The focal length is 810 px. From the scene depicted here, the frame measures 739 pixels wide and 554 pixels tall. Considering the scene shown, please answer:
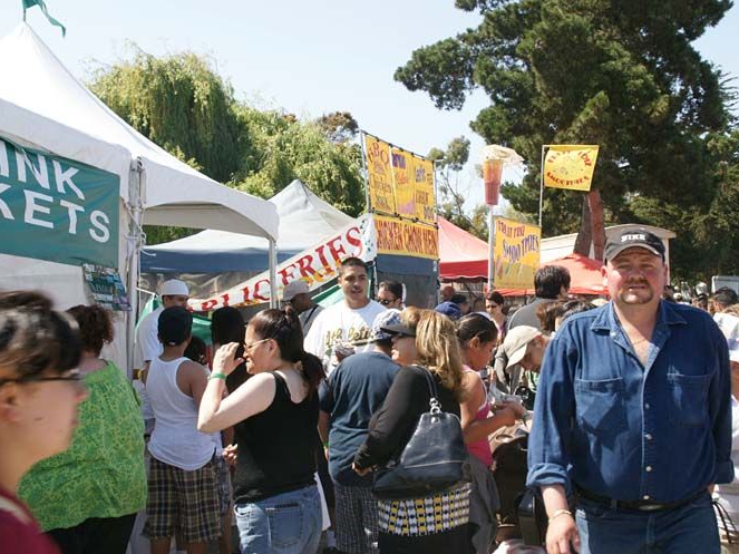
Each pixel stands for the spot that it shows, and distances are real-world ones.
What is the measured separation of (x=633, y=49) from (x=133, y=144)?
22395 mm

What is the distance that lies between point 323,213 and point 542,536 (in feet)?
32.9

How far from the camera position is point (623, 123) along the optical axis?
24150mm

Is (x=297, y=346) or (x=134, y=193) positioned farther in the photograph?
(x=134, y=193)

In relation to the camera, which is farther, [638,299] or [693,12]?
[693,12]

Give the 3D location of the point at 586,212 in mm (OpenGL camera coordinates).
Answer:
(6873, 2044, -25757)

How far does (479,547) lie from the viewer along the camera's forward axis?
385 cm

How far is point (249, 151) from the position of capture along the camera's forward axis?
21837mm

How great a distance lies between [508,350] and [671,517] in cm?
236

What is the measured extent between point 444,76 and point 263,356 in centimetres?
2734

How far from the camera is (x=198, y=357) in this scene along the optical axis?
17.3 feet

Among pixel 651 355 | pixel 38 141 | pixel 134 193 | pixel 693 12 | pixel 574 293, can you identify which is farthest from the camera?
pixel 693 12

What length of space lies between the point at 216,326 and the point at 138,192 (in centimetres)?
128

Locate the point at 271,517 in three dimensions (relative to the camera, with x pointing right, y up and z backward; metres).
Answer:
(-0.45, -1.09, -3.66)

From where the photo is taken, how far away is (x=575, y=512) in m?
3.03

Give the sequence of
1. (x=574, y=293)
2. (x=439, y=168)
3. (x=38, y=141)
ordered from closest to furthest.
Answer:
(x=38, y=141) < (x=574, y=293) < (x=439, y=168)

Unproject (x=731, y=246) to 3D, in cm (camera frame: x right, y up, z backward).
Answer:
(1868, 155, -4214)

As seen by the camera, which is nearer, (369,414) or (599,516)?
(599,516)

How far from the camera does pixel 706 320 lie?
3014mm

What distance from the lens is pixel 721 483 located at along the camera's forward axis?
3.03m

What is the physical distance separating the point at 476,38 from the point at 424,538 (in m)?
26.6

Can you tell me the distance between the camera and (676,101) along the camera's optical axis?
80.6ft

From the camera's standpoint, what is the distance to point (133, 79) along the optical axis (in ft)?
66.8
